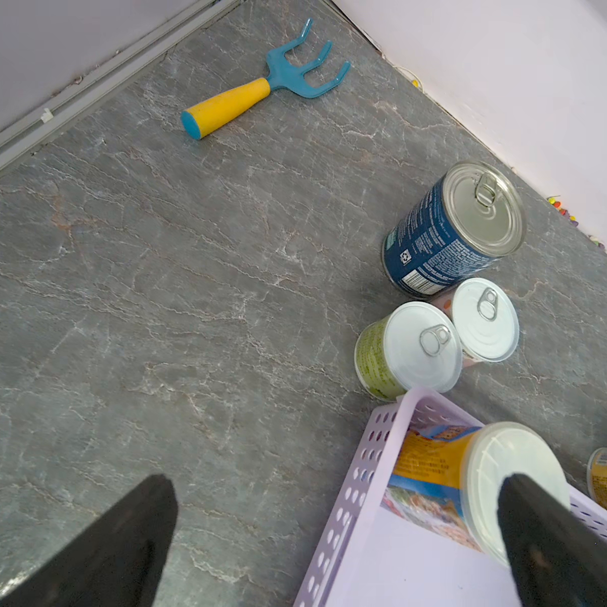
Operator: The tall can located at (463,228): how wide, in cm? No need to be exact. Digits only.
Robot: 8
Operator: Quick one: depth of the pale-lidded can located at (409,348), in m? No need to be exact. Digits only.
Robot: 0.28
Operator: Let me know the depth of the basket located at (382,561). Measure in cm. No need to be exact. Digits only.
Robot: 28
